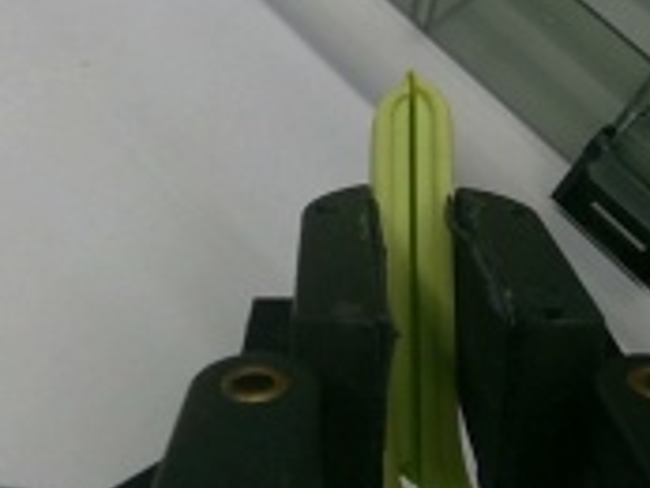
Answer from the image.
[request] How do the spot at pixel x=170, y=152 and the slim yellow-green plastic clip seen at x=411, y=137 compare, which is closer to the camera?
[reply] The slim yellow-green plastic clip seen at x=411, y=137.
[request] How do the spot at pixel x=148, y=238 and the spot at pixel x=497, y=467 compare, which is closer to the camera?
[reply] The spot at pixel x=497, y=467.
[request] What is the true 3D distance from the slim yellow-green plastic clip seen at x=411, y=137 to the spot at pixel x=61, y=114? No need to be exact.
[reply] Around 4 inches.
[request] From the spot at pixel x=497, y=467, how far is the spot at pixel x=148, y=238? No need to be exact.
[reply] Around 4 inches.
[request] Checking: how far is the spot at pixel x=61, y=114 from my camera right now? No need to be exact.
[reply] Around 7 inches.
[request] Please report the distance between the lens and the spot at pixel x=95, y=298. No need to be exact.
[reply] Around 6 inches.
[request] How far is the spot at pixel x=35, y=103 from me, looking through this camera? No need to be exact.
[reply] Around 7 inches.
